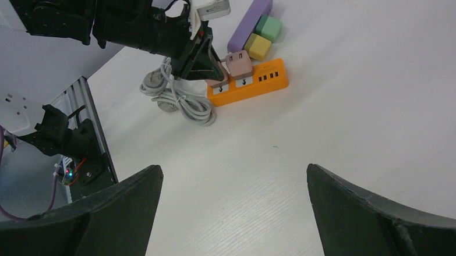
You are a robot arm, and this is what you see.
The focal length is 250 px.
Laterally, the teal plug at (x=268, y=27) lies away from the gripper tips by 68 millimetres to the right.
The off-center distance of the orange socket strip at (x=268, y=81) from the gripper centerline is 61 millimetres to the right.
The z-distance from the camera to the teal plug at (x=268, y=27) is 511 millimetres.
